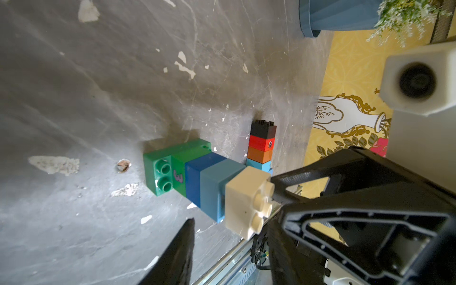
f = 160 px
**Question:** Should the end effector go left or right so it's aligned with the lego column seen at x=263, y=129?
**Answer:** Right for the lego column seen at x=263, y=129.

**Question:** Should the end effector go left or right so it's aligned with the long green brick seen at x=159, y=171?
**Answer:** Left for the long green brick seen at x=159, y=171.

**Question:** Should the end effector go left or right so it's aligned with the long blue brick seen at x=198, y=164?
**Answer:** Left for the long blue brick seen at x=198, y=164.

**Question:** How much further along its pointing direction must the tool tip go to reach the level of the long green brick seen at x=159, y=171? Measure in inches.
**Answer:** The long green brick seen at x=159, y=171: 1.7in.

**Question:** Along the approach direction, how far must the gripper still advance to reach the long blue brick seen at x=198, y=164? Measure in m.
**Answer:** Estimated 0.041m.

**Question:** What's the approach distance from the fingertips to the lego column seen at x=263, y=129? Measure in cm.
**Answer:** Roughly 16.9cm ahead of the tips.

